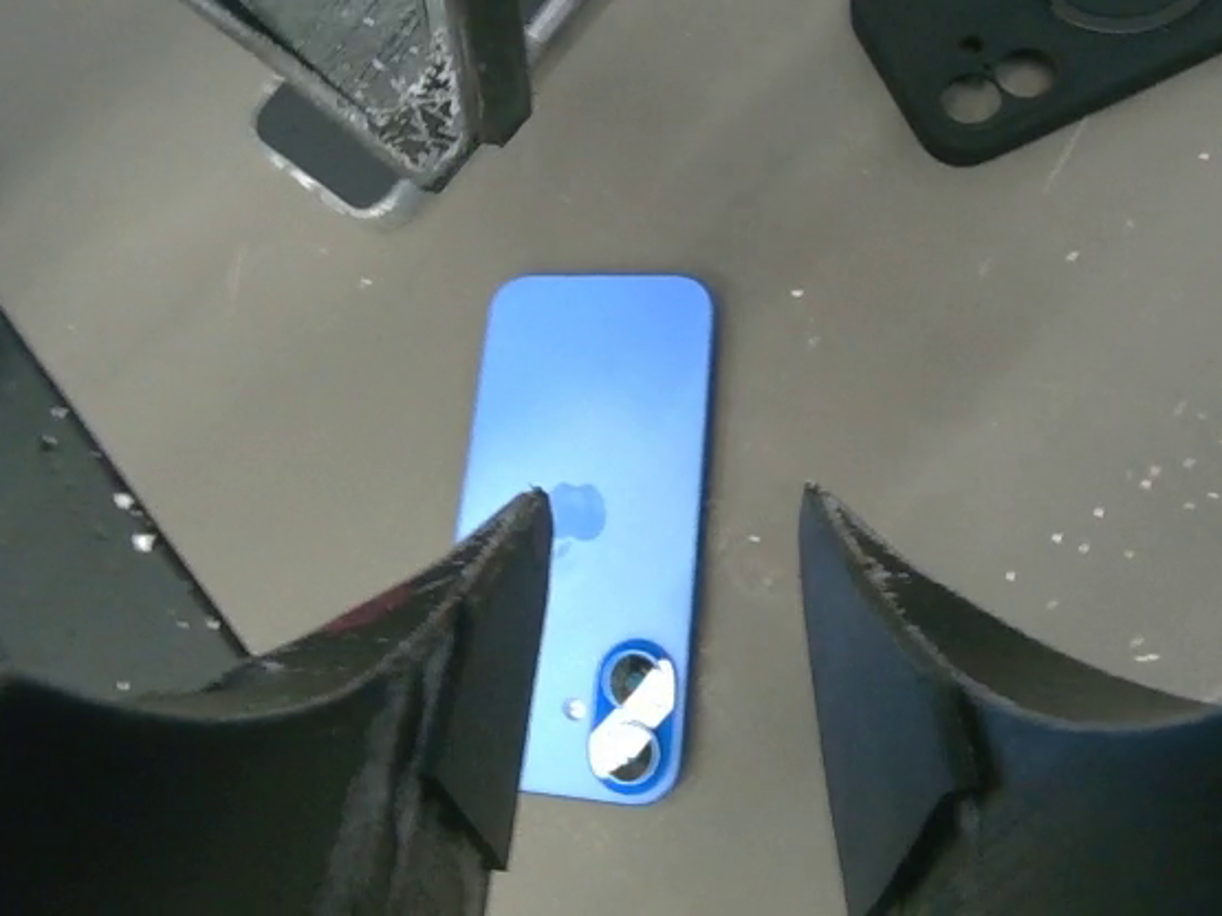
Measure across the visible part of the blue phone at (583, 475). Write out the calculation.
Real size ≈ 14.6 cm
Edge pixels: (557, 793), (600, 275)
Size in pixels = √((600 − 557)² + (793 − 275)²) = 520 px
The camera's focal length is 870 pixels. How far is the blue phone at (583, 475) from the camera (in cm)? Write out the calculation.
Distance = focal length × real size / size in pixels = 870 × 14.6 / 520 = 24.4 cm
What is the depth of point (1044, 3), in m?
0.254
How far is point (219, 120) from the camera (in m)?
0.315
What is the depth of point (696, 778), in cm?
22.6
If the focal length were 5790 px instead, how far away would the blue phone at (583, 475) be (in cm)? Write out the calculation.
Distance = focal length × real size / size in pixels = 5790 × 14.6 / 520 = 162.6 cm
